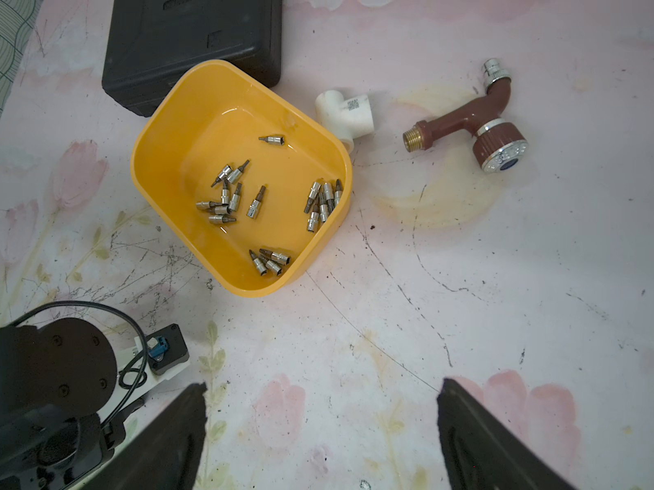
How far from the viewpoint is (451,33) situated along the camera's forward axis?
30.6cm

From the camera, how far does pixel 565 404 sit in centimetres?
23.1

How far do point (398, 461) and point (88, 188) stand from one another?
0.520 metres

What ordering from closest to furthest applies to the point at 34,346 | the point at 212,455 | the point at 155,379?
the point at 34,346 < the point at 155,379 < the point at 212,455

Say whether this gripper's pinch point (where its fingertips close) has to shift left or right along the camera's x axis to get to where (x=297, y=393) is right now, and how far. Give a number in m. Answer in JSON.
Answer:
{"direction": "left", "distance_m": 0.028}

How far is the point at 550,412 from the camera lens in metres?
0.233

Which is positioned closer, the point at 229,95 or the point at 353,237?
the point at 353,237

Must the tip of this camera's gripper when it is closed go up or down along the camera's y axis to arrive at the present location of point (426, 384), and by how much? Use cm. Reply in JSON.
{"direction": "down", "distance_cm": 7.0}

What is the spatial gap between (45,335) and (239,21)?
0.323 m

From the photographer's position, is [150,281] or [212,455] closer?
[212,455]

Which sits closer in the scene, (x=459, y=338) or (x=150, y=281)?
(x=459, y=338)

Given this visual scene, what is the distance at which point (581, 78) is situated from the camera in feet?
0.878

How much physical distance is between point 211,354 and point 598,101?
456mm

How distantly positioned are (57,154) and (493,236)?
0.634 m

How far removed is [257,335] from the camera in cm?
30.2

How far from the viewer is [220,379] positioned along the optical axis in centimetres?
30.4

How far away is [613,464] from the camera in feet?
0.718

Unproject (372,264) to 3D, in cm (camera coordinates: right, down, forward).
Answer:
(4.7, 1.8, 28.5)

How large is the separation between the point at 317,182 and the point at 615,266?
27.6 centimetres

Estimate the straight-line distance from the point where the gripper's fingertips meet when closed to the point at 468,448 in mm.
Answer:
45

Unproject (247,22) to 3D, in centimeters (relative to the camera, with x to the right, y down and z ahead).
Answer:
(-8.8, -23.0, 29.5)

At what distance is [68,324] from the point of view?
0.564 ft

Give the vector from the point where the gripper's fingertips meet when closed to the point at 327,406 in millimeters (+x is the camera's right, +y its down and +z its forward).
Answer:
(3, 99, 177)

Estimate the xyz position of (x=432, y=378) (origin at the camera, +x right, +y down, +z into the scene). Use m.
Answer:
(0.096, 0.114, 0.256)

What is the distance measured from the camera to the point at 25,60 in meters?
0.495

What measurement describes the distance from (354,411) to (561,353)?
183 millimetres

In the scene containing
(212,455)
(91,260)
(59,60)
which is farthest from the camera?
(59,60)
